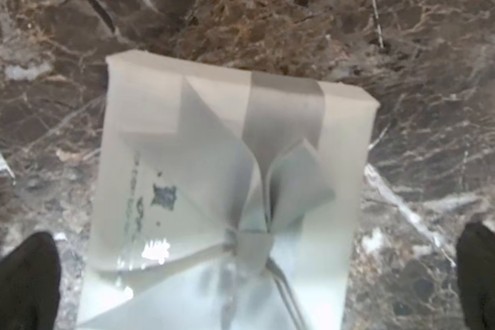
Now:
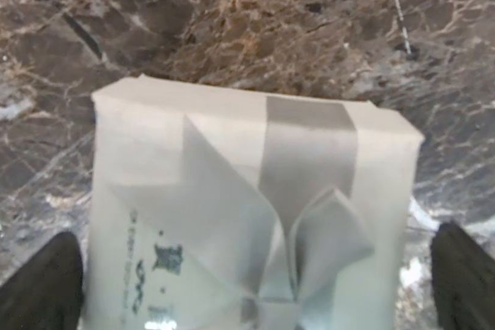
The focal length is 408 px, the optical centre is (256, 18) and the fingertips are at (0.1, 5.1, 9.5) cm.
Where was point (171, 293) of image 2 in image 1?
[165, 226]
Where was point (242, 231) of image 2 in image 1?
[227, 174]
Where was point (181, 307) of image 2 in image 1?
[173, 238]
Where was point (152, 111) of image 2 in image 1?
[156, 73]
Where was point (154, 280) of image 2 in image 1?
[151, 215]
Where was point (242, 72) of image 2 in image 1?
[236, 53]
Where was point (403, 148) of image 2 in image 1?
[363, 111]
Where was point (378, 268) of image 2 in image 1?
[338, 210]
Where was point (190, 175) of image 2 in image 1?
[186, 125]
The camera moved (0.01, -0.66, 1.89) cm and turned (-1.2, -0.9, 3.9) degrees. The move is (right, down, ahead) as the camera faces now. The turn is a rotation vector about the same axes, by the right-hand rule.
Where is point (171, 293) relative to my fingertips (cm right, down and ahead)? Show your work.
Match in image 1: (165, 226)
Lens distortion: small
With the camera's turn undone = (165, 226) rotated by (1.2, 0.9, -3.9) degrees = (186, 220)
Disparity in y = 220 - 293 = -73 px
Pixels from centre = 220 - 18 = 202 px
Depth = (focal length * move down - pixels from centre * move ahead) / disparity = (408 * (-0.66) - 202 * 1.89) / (-73) = (-269.28 - 381.78) / (-73) = -651.06 / (-73) = 8.9 cm
Right of the camera ~ -1.9 cm
Down from the camera ~ 5.6 cm
From the fingertips = (right, down, depth) - fingertips = (-1.9, 5.6, 8.9) - (0.1, 5.1, 9.5) = (-2.0, 0.5, -0.6) cm
Between the fingers? yes
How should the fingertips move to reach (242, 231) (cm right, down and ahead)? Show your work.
Match in image 1: (227, 174)
Lens distortion: small
With the camera's turn undone = (227, 174) rotated by (1.2, 0.9, -3.9) degrees = (244, 166)
Disparity in y = 166 - 231 = -65 px
Pixels from centre = 166 - 18 = 148 px
Depth = (focal length * move down - pixels from centre * move ahead) / disparity = (408 * (-0.66) - 148 * 1.89) / (-65) = (-269.28 - 279.72) / (-65) = -549 / (-65) = 8.4 cm
Right of the camera ~ -0.3 cm
Down from the camera ~ 4.1 cm
From the fingertips = (right, down, depth) - fingertips = (-0.3, 4.1, 8.4) - (0.1, 5.1, 9.5) = (-0.4, -1.0, -1.1) cm
Between the fingers? maybe
